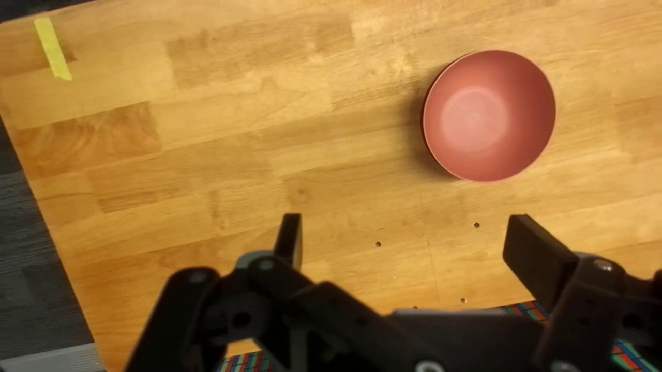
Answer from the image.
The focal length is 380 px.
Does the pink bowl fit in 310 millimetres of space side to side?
yep
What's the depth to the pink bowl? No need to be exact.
559 millimetres
